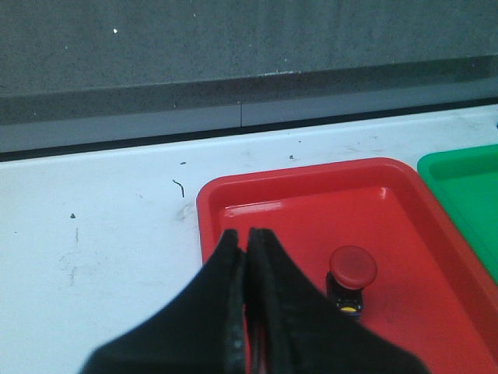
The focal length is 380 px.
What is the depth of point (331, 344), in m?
0.064
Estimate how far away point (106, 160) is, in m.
0.524
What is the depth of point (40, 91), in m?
0.468
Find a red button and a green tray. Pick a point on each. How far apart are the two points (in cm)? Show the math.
Red button: pixel (353, 266), depth ≈ 31.0 cm
Green tray: pixel (461, 177), depth ≈ 49.5 cm
Gap across the image ≈ 20.0 cm
Depth gap = 49.5 - 31.0 = 18.5 cm
Total distance = sqrt(gap across the image^2 + depth gap^2) = sqrt(20.0^2 + 18.5^2) = 27.2 cm
